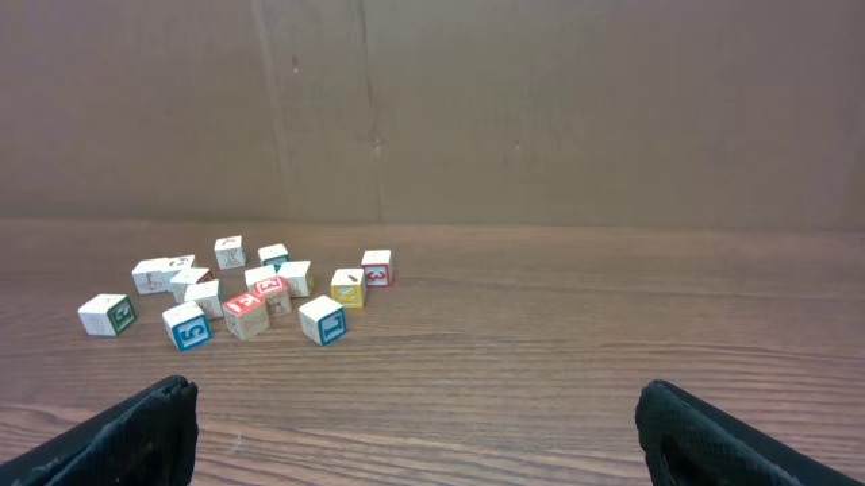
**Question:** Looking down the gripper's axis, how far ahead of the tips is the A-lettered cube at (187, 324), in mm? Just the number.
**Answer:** 260

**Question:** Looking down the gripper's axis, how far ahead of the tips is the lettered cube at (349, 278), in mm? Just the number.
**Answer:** 320

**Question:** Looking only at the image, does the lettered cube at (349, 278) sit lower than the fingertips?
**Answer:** no

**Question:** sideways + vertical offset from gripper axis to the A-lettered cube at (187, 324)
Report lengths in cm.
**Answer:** 22.4 left / 16.5 down

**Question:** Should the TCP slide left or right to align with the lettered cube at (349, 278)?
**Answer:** left

